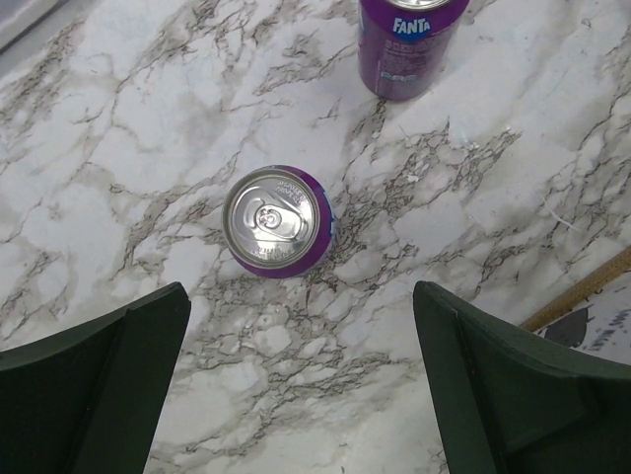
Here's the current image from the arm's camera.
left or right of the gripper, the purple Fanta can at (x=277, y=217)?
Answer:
left
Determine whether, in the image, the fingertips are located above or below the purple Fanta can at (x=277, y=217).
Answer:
below
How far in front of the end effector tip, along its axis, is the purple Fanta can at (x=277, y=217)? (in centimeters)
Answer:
approx. 6.1 centimeters
